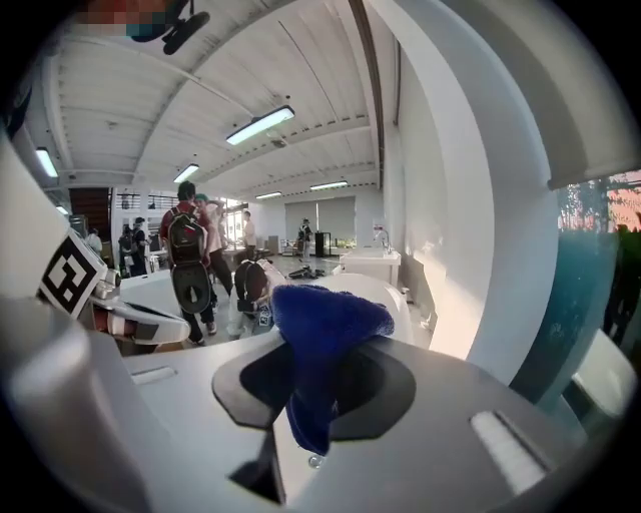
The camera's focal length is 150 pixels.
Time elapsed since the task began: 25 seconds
Point 405,305 — depth?
Answer:
around 77 centimeters
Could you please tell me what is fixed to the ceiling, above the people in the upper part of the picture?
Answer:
Long, bright light fixtures
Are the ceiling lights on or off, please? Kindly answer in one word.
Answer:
On
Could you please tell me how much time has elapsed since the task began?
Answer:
25 seconds
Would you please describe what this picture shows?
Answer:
A fisheye view from a robot or gripper camera shows a blue cloth-like item close up, with several people standing in a bright white room with a beamed ceiling behind it.
the depth at the point at 392,294?
Answer:
around 89 centimeters
